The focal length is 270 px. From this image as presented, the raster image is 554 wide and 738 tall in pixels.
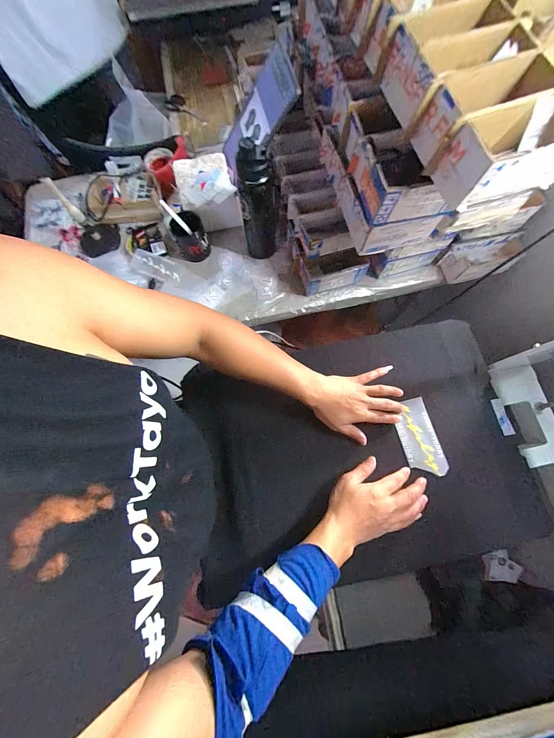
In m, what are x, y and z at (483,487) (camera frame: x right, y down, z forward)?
(0.376, 0.216, 0.486)

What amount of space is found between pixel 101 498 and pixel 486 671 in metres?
0.640

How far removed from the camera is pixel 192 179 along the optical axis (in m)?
0.716

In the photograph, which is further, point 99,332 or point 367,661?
point 367,661

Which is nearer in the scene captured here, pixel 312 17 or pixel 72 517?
pixel 72 517

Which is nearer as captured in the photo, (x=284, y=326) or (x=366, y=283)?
(x=366, y=283)

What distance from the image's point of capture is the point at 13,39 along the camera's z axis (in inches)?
34.31

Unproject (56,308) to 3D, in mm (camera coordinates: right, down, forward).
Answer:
(-166, -46, 202)

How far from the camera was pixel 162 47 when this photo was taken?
1103mm

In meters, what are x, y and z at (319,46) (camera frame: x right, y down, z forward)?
(0.094, -0.721, 0.598)

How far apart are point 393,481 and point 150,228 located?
2.941 feet

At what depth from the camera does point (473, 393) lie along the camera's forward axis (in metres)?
0.541

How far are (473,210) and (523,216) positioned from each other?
0.757ft

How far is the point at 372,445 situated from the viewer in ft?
1.603

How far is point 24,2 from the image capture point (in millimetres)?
844

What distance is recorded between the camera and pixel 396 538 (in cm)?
47.5

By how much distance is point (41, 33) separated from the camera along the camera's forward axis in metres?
0.907

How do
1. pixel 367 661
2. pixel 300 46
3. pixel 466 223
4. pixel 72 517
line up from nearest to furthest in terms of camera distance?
pixel 72 517, pixel 367 661, pixel 466 223, pixel 300 46

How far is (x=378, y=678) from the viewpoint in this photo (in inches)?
17.51

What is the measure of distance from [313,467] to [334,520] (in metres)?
0.101

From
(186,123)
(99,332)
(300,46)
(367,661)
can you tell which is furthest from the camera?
(186,123)

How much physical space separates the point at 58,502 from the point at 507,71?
73.6 centimetres

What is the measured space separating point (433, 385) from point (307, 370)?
27.1 cm
